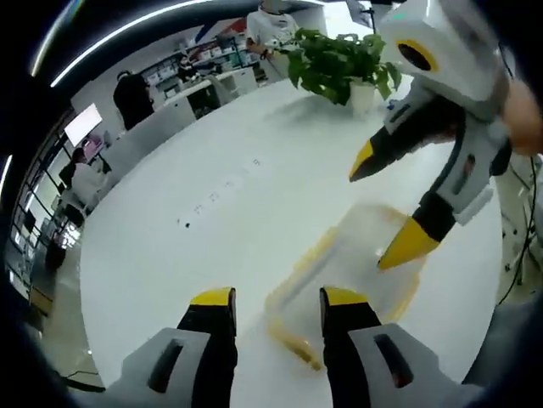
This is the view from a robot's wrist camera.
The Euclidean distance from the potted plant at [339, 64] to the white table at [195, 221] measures 20.0 inches.
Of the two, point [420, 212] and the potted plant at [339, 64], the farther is the potted plant at [339, 64].
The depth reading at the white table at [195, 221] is 13.0 inches.
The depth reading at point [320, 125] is 18.5 inches.
